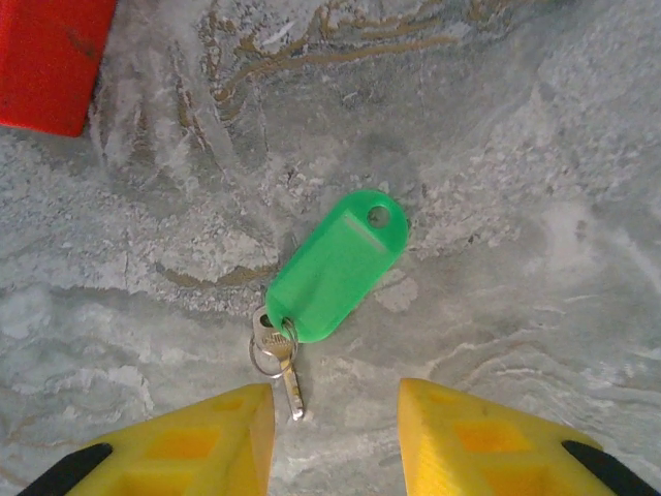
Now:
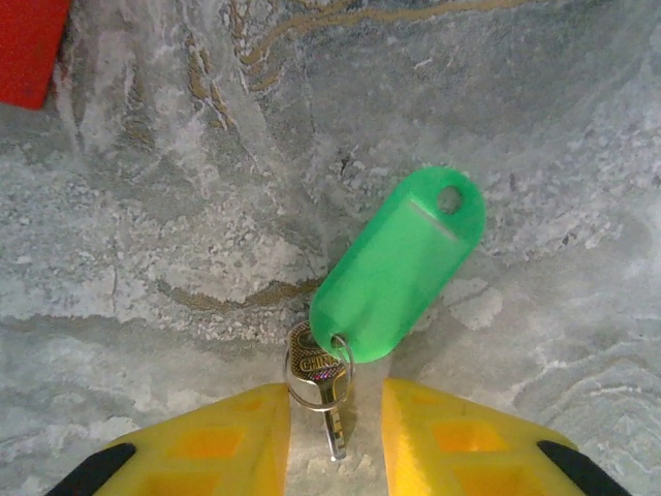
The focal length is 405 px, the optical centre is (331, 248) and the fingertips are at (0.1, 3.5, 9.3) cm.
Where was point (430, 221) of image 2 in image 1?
[362, 233]
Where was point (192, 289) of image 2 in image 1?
[180, 271]
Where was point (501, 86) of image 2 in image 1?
[413, 112]
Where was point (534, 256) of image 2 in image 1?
[444, 252]
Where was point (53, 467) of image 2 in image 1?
[84, 401]
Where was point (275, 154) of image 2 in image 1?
[239, 168]
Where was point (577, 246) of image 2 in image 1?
[481, 245]
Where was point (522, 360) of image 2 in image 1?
[435, 340]
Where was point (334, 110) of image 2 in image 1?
[282, 134]
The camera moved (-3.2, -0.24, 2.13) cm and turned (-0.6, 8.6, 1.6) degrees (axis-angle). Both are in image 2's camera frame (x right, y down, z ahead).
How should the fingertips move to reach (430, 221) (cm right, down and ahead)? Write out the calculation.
Same point in image 1: (362, 233)
Lens distortion: small
Without the rotation = (362, 233) rotated by (0.6, -8.6, -1.6) degrees = (301, 229)
Parallax in x = 301 - 430 = -129 px
Pixels from centre = 301 - 331 = -30 px
Depth = (focal length * move right - pixels from centre * move ahead) / parallax = (405 * (-3.2) - (-30) * 2.13) / (-129) = (-1296 - (-63.9)) / (-129) = -1232.1 / (-129) = 9.6 cm
Right of the camera = (x - centre x) * depth / focal length = (430 - 331) * 9.6 / 405 = 2.3 cm
Down from the camera = (y - centre y) * depth / focal length = (221 - 248) * 9.6 / 405 = -0.6 cm
From the fingertips = (right, down, depth) - fingertips = (2.3, -0.6, 9.6) - (0.1, 3.5, 9.3) = (2.2, -4.1, 0.3) cm
If I closed now, would that point be between the fingertips? no
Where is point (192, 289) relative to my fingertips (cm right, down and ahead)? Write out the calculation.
Same point in image 1: (180, 271)
Lens distortion: small
Without the rotation = (180, 271) rotated by (0.6, -8.6, -1.6) degrees = (107, 274)
Parallax in x = 107 - 192 = -85 px
Pixels from centre = 107 - 331 = -224 px
Depth = (focal length * move right - pixels from centre * move ahead) / parallax = (405 * (-3.2) - (-224) * 2.13) / (-85) = (-1296 - (-477.12)) / (-85) = -818.88 / (-85) = 9.6 cm
Right of the camera = (x - centre x) * depth / focal length = (192 - 331) * 9.6 / 405 = -3.3 cm
Down from the camera = (y - centre y) * depth / focal length = (289 - 248) * 9.6 / 405 = 1.0 cm
From the fingertips = (right, down, depth) - fingertips = (-3.3, 1.0, 9.6) - (0.1, 3.5, 9.3) = (-3.4, -2.5, 0.3) cm
If I closed now, would that point be between the fingertips? no
